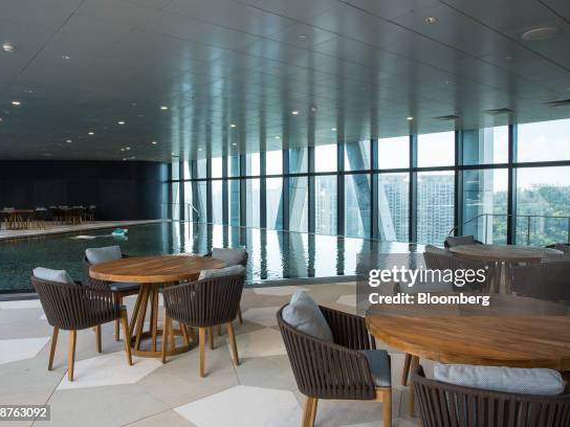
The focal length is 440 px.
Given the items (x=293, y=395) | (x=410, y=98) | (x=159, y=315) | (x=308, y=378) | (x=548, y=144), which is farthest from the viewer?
(x=548, y=144)

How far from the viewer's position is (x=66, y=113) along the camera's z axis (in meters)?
9.53

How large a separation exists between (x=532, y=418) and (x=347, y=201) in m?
13.4

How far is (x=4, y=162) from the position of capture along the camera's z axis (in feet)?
74.9

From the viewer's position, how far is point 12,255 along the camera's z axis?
10039 mm

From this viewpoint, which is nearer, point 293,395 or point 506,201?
point 293,395

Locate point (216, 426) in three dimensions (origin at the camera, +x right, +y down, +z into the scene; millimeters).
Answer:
(-388, 1211, 2517)

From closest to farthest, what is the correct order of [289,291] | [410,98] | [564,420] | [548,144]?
[564,420]
[289,291]
[410,98]
[548,144]

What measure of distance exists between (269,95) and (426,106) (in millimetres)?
3049

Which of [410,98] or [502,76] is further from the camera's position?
[410,98]

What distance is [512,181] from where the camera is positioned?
10466 mm

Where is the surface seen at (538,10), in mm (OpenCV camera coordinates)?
(2352, -1884, 4026)

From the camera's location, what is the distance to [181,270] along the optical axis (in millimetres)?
3769

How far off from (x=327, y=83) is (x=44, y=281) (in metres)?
4.90

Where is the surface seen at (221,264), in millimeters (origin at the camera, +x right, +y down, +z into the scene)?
(-588, 473, 4126)

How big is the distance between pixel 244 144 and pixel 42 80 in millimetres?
7817

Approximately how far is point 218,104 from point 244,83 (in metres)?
1.63

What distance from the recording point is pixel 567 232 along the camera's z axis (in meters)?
9.50

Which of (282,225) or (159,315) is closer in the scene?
(159,315)

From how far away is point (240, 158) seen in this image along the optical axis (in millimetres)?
18661

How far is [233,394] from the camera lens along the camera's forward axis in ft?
9.56

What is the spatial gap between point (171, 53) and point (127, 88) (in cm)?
211

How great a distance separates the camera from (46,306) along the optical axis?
3269mm
